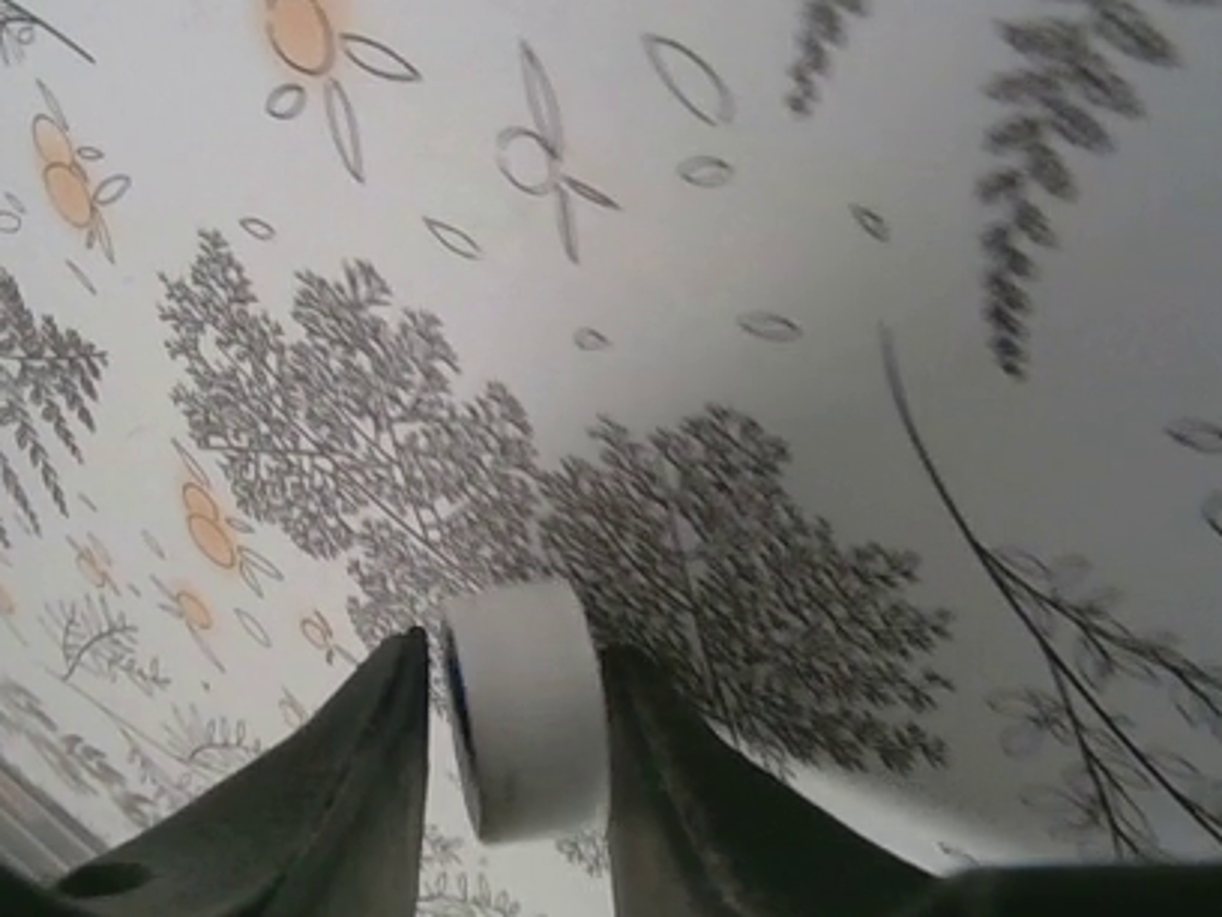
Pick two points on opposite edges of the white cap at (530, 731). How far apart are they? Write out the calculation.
True span ≈ 3.0 cm
Edge pixels: (510, 584), (545, 836)
Span in the image = √((545 − 510)² + (836 − 584)²) = 254 px
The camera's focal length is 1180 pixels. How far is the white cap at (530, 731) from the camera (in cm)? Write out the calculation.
Depth = focal length × true span ÷ span in the image = 1180 × 3.0 ÷ 254 = 13.9 cm
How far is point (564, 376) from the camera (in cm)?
13.0
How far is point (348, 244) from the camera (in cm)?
14.0
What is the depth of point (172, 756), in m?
0.27
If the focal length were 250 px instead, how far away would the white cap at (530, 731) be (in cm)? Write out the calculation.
Depth = focal length × true span ÷ span in the image = 250 × 3.0 ÷ 254 = 3.0 cm
